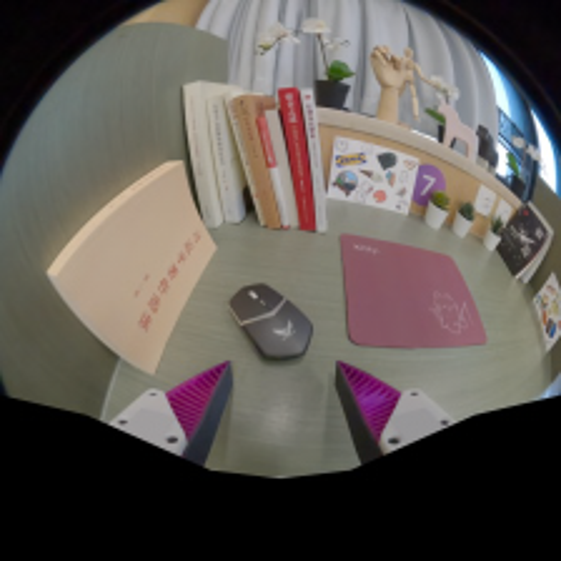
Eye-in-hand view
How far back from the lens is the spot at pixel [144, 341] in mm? about 188 millimeters
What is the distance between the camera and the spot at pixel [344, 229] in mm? about 393 millimeters
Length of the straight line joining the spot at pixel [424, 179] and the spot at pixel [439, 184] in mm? about 50 millimeters
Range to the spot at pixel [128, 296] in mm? about 173 millimeters
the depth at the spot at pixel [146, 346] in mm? about 191 millimeters
